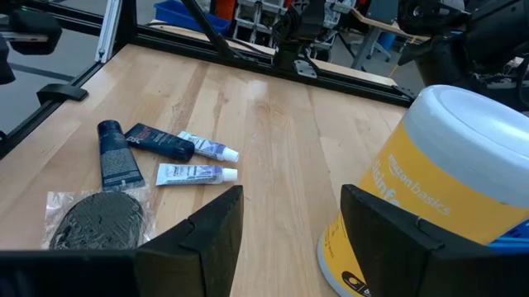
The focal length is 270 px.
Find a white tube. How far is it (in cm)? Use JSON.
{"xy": [175, 174], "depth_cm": 33.8}
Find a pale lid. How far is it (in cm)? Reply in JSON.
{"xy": [228, 172], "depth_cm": 35.4}
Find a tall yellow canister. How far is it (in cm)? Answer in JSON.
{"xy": [447, 172], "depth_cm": 17.1}
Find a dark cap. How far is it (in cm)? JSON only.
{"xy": [107, 124], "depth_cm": 35.1}
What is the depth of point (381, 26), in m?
2.01
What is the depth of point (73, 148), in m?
0.34
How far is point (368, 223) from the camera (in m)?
0.08
